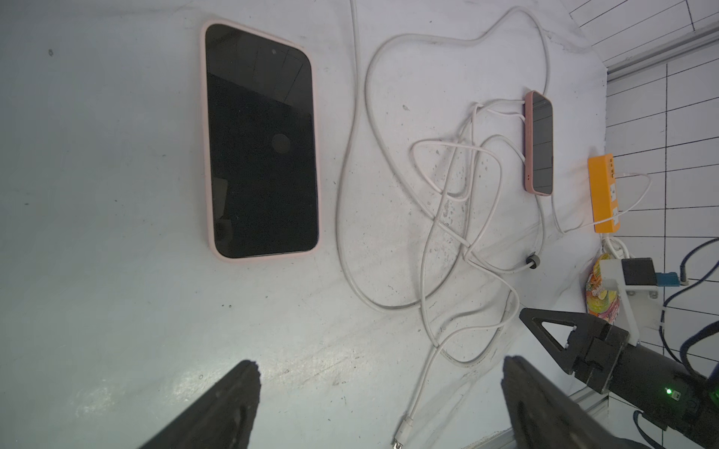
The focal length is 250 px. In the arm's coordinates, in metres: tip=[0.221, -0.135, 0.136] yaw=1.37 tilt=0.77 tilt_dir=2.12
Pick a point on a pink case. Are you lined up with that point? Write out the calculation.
Pink case: pixel (215, 21)
Spot straight below the gripper: (282, 299)
Error right in the picture ≈ -0.047 m
Error up in the picture ≈ 0.180 m
Picture right, in the arm's axes = (cos(yaw), sin(yaw)) = (cos(1.37), sin(1.37)) = (0.199, 0.980)
Picture up, in the arm's axes = (-sin(yaw), cos(yaw)) = (-0.980, 0.199)
Move = error right * picture right + error up * picture up = -0.047 * (0.199, 0.980) + 0.180 * (-0.980, 0.199) = (-0.186, -0.010) m
Goal = tip + move = (0.221, -0.135) + (-0.186, -0.010) = (0.035, -0.145) m
Length of the move = sqrt((-0.186)^2 + (-0.010)^2) = 0.186 m
Lined up (within 0.02 m)? 0.186 >= 0.02, so no
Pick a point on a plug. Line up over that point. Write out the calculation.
Plug: pixel (405, 427)
Spot straight below the gripper: (282, 299)
Error right in the picture ≈ 0.126 m
Error up in the picture ≈ -0.141 m
Picture right, in the arm's axes = (cos(yaw), sin(yaw)) = (cos(1.37), sin(1.37)) = (0.199, 0.980)
Picture up, in the arm's axes = (-sin(yaw), cos(yaw)) = (-0.980, 0.199)
Move = error right * picture right + error up * picture up = 0.126 * (0.199, 0.980) + (-0.141) * (-0.980, 0.199) = (0.163, 0.095) m
Goal = tip + move = (0.221, -0.135) + (0.163, 0.095) = (0.384, -0.040) m
Length of the move = sqrt(0.163^2 + 0.095^2) = 0.189 m
Lined up before moving (within 0.02 m)? 0.189 >= 0.02, so no
